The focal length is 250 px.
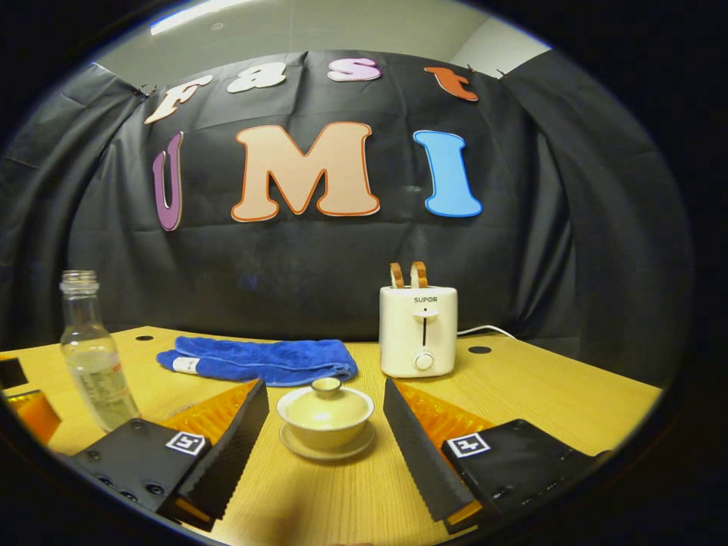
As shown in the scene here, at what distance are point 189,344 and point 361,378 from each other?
1.185ft

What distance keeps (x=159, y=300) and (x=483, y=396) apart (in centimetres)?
86.9

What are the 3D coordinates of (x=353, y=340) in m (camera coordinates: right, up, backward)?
(-0.025, -0.208, -0.639)

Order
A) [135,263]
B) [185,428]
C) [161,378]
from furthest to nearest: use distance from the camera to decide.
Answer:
[135,263] > [161,378] > [185,428]

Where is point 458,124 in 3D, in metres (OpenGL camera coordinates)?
(0.332, 0.553, -0.622)

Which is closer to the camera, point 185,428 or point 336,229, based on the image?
point 185,428

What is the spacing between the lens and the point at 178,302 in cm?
57.1

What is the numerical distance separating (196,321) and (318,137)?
70.6cm

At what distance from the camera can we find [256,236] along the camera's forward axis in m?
0.571

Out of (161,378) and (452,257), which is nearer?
(161,378)

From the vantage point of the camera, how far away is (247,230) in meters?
0.565

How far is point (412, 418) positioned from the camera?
9.7 centimetres

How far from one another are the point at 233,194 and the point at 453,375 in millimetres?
703

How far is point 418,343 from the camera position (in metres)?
0.375

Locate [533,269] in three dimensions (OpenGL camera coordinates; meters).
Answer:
(0.517, 0.015, -0.608)

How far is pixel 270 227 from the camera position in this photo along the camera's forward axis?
0.572 meters

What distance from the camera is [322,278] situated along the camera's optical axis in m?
0.604

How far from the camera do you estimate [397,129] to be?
1.982ft

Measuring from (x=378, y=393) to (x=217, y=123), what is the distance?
933 millimetres

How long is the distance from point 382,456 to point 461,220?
2.036 ft

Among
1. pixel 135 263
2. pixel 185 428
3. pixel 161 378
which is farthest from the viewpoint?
pixel 135 263

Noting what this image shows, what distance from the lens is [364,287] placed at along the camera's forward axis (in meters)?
0.615

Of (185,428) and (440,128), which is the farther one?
(440,128)
